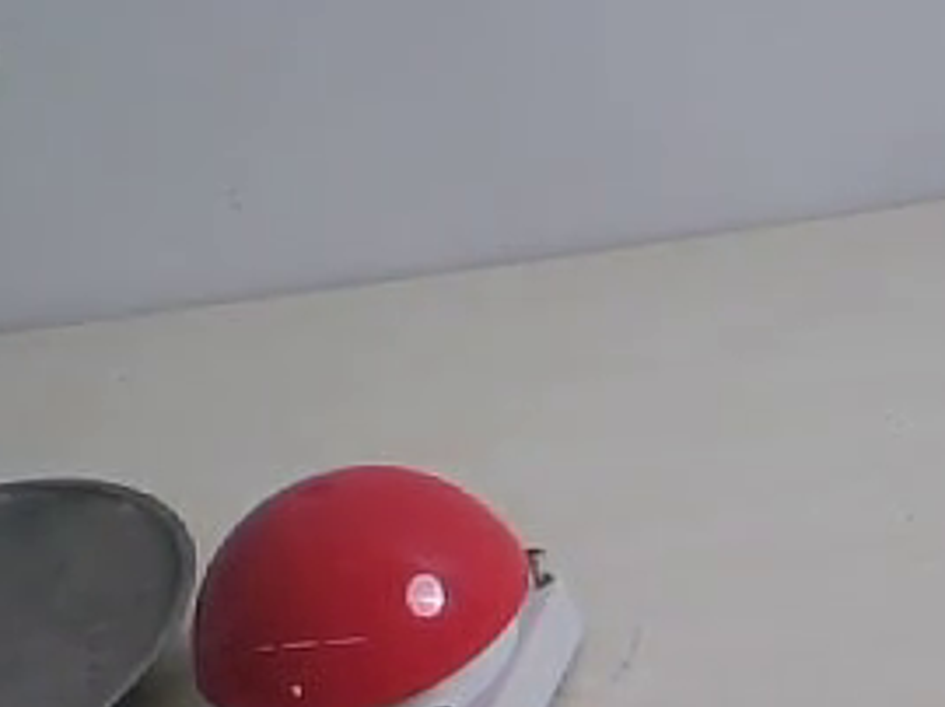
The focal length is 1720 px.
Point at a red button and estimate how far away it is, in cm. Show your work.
Location: (376, 575)
Edges: (199, 667), (496, 519)
Size in the image = sqrt((496 - 199)^2 + (667 - 519)^2) = 332 px
Real size ≈ 8.7 cm
Depth = focal length * real size / size in the image = 1720 * 8.7 / 332 = 45.1 cm
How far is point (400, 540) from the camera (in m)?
0.445
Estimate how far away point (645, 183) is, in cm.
71.2
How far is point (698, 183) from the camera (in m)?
0.707
